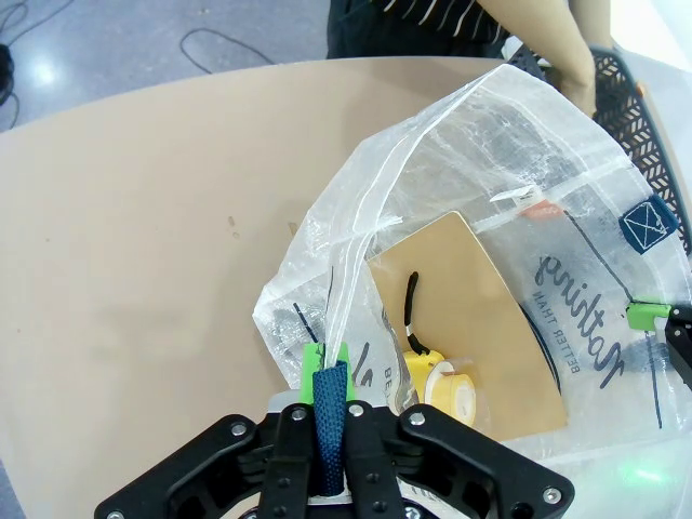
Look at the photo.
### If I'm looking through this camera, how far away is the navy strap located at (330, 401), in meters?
roughly 0.115 meters

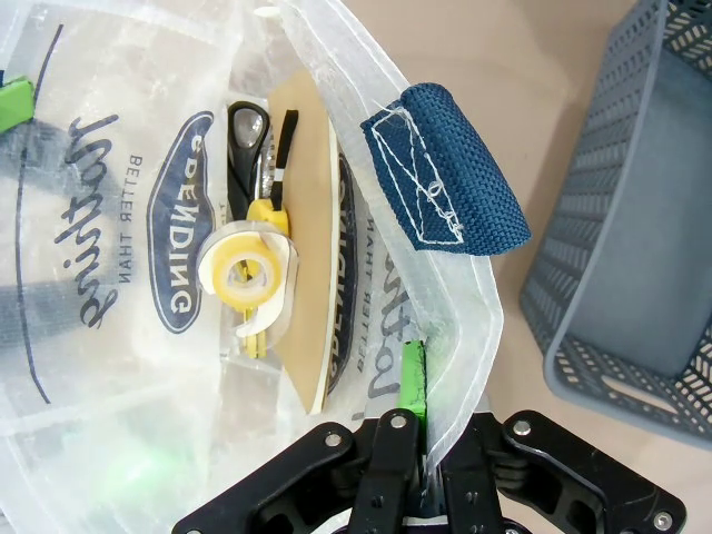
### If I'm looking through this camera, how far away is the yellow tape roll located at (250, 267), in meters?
roughly 0.211 meters

